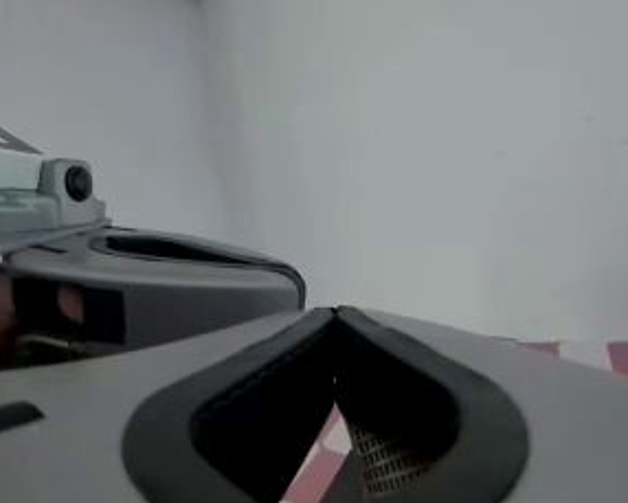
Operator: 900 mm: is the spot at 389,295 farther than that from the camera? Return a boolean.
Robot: True
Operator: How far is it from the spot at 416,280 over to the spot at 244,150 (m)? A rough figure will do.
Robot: I get 0.93 m.
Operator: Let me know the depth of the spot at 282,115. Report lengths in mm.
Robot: 1276 mm or so.
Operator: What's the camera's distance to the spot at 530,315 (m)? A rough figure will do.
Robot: About 1.01 m.
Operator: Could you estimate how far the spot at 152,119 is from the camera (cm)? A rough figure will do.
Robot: Approximately 134 cm.
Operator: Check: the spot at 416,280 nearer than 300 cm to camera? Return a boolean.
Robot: True
